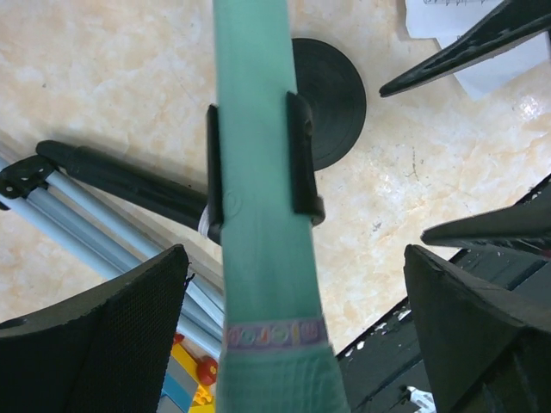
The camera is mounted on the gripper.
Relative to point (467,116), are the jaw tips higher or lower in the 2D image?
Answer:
Lower
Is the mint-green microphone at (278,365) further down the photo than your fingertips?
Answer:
Yes
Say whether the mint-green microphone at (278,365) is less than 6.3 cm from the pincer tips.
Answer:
Yes
